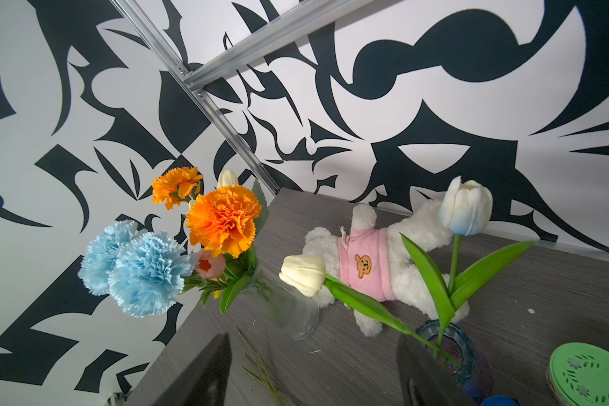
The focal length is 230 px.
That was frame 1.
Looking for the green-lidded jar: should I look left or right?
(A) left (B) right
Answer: (B)
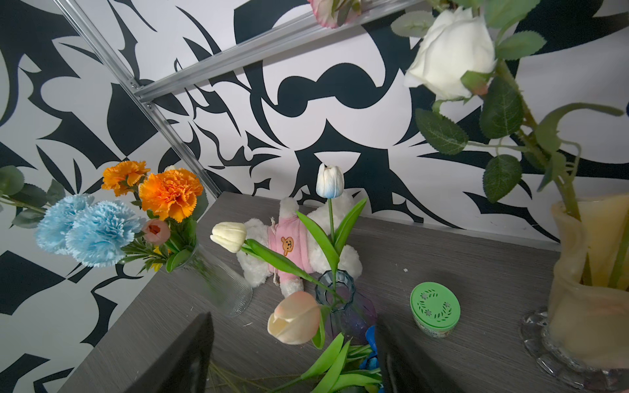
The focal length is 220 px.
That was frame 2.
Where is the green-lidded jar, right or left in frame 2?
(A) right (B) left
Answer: (A)
